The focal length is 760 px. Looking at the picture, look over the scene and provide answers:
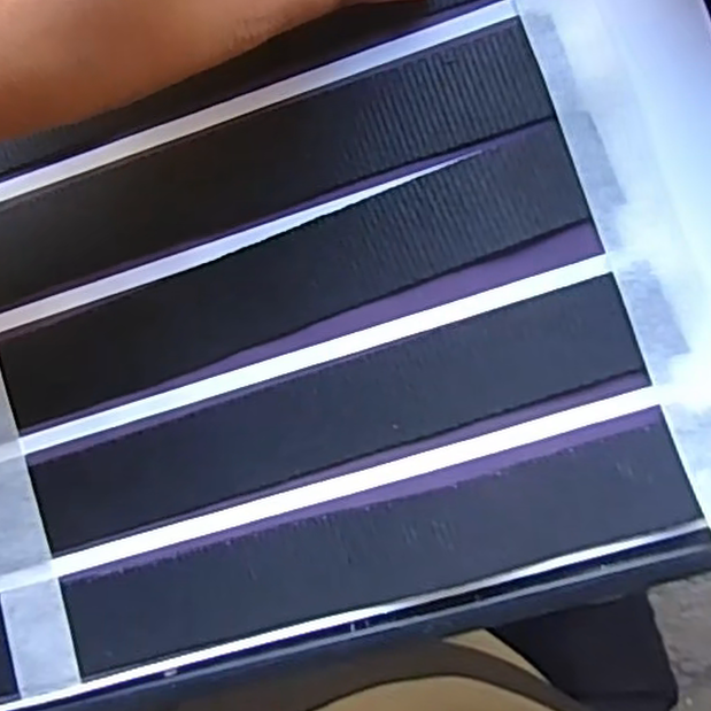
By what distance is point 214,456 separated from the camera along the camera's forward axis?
0.701 feet

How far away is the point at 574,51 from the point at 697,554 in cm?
12.9

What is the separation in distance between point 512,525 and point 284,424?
0.063m

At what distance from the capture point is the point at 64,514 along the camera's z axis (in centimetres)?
21.7

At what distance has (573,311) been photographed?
0.699ft

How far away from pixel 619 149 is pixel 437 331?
0.215 feet

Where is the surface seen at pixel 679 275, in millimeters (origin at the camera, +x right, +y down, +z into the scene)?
(79, -23, 212)

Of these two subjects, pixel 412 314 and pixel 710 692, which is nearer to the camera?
pixel 412 314

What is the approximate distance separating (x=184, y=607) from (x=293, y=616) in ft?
0.098

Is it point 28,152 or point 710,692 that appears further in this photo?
point 710,692

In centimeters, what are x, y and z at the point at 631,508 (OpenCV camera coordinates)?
(6.7, 3.5, 22.2)

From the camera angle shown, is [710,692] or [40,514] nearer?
[40,514]

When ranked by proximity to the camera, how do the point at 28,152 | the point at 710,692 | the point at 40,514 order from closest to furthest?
1. the point at 28,152
2. the point at 40,514
3. the point at 710,692

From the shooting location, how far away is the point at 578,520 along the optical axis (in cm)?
22.3

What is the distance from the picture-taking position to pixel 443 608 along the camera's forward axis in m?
0.226

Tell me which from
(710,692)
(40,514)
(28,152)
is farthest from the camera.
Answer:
(710,692)

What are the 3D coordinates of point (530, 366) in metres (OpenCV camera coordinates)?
(0.043, 0.001, 0.215)

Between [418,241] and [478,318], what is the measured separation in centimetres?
2.5

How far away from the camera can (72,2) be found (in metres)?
0.132

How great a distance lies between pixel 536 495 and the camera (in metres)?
0.221

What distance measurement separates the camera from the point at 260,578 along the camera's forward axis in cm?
22.2

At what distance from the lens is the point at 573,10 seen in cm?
19.8

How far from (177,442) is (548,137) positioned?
5.03 inches
